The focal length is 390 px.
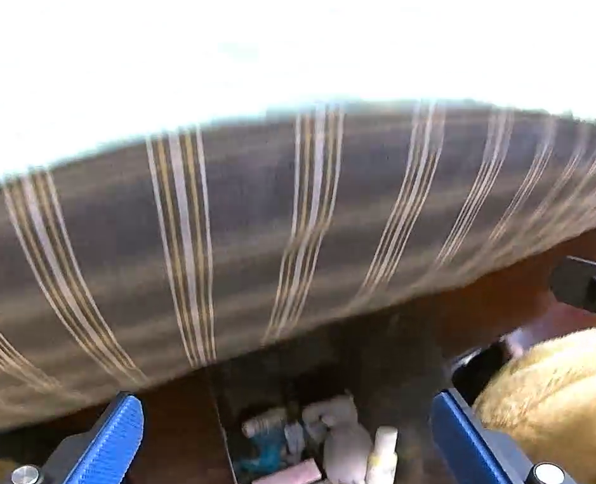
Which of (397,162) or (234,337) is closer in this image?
(397,162)

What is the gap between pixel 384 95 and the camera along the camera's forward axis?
0.332 feet

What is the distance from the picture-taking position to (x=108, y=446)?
0.250ft

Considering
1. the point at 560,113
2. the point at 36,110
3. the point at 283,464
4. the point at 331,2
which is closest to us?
the point at 36,110

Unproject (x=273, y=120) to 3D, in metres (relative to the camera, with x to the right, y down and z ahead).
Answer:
(-0.006, -0.030, 0.093)

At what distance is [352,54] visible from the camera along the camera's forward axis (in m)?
0.094

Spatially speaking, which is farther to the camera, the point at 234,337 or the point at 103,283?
the point at 234,337

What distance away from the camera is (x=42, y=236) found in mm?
83

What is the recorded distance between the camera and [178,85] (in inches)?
3.14

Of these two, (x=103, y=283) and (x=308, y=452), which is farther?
(x=308, y=452)

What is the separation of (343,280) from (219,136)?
0.088m

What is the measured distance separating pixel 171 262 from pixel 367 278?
0.285ft

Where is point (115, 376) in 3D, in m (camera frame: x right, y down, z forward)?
(-0.083, 0.059, 0.156)

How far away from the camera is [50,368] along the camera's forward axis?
0.411ft

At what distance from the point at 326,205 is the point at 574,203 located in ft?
0.651

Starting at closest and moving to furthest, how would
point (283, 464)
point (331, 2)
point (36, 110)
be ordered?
point (36, 110)
point (331, 2)
point (283, 464)

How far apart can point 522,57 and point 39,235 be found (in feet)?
0.547

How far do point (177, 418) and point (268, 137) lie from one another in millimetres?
446

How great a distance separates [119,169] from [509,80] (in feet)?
0.419

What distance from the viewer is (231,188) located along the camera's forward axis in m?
0.101

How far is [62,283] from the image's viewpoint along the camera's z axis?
0.096m

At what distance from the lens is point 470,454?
0.074 meters

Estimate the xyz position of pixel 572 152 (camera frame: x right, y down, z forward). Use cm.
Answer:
(13.7, -5.0, 15.9)
